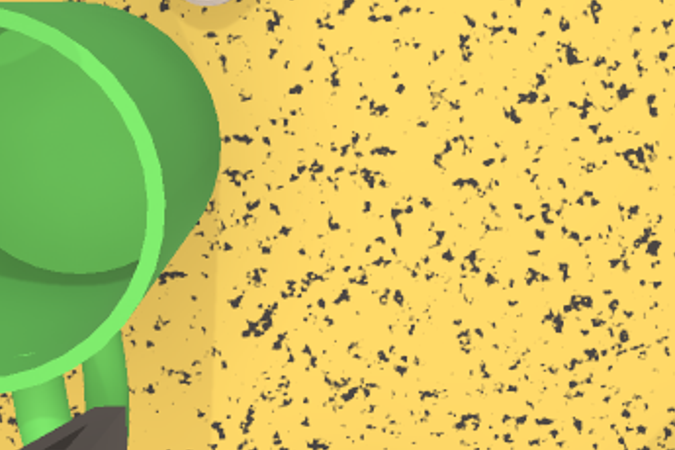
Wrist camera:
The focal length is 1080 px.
In the photo, the surface at (x=480, y=112) is found to the right of the gripper.
In the gripper's own frame, the surface at (x=480, y=112)'s up/down displacement from the approach line is 27 mm up.
